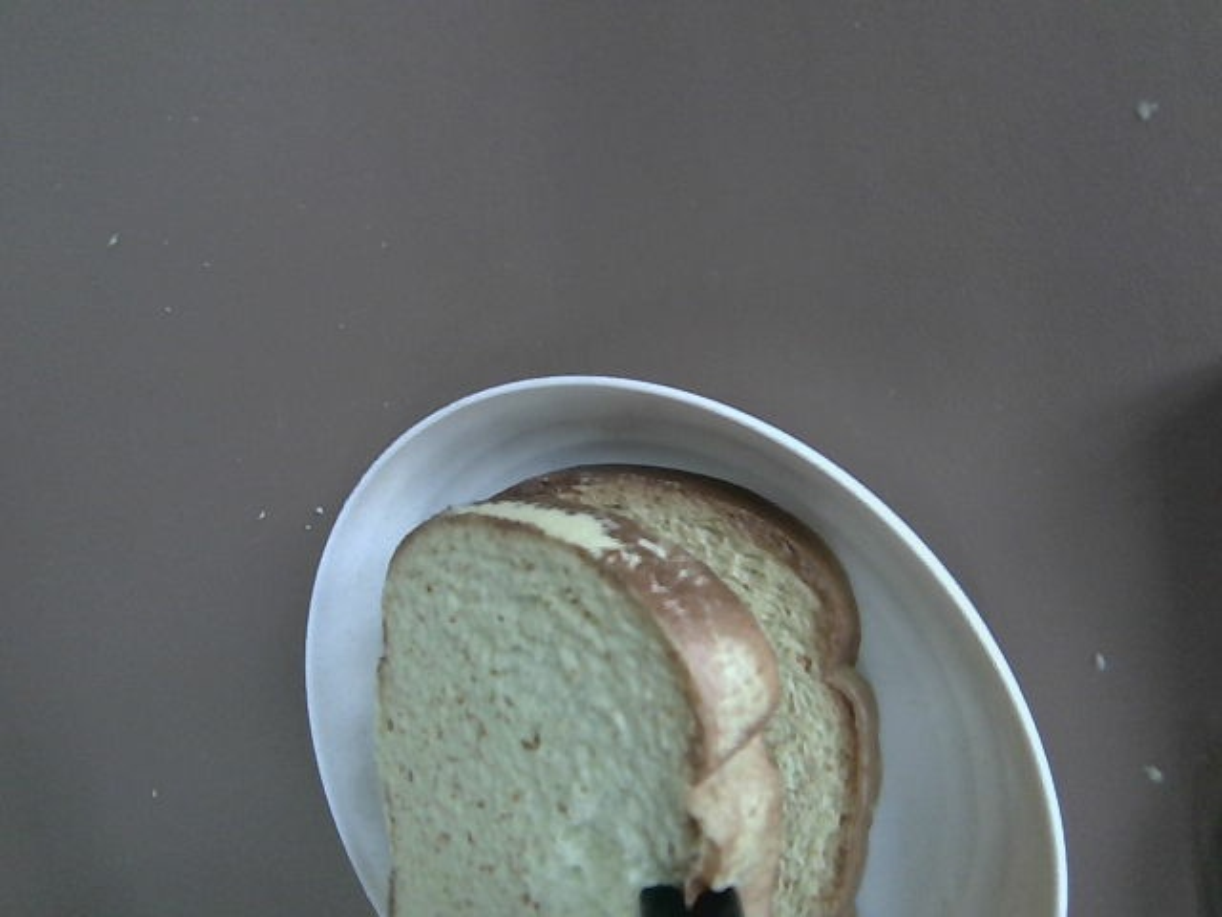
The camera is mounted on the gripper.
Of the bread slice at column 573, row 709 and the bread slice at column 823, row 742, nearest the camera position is the bread slice at column 573, row 709.
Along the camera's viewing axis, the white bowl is 19.0 centimeters out.
